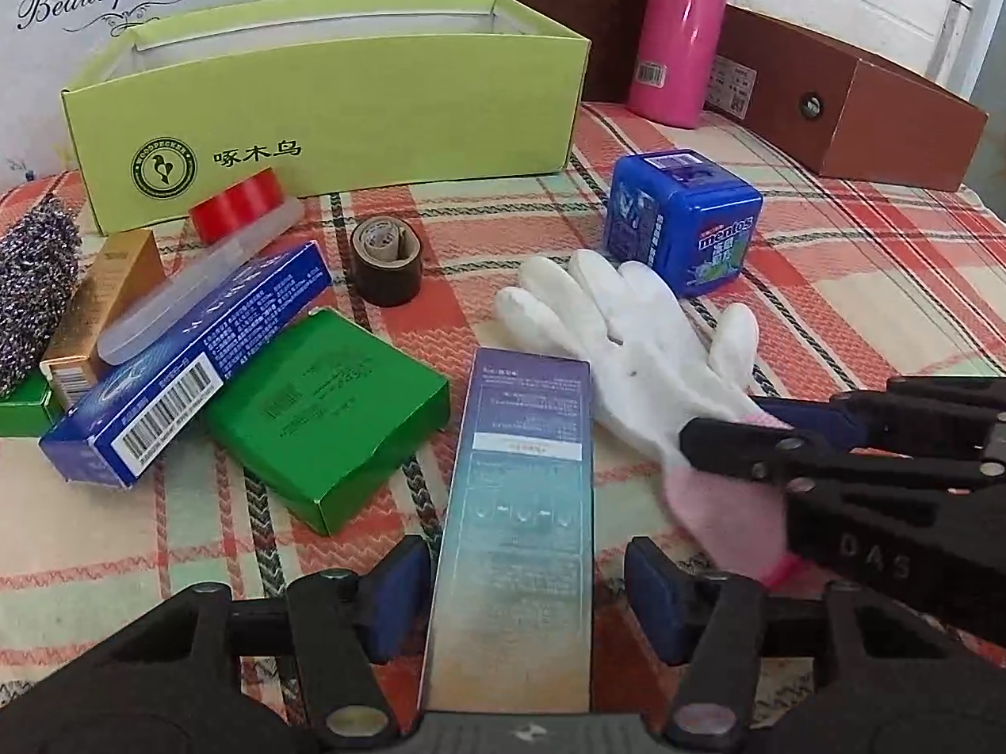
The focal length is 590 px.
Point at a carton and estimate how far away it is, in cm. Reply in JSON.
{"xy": [518, 504], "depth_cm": 14.9}
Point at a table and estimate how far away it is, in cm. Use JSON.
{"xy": [893, 250], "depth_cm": 37.3}
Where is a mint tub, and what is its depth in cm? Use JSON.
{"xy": [685, 218], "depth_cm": 24.6}
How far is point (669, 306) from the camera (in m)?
0.249
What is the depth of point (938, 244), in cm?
40.8
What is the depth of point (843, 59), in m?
0.356
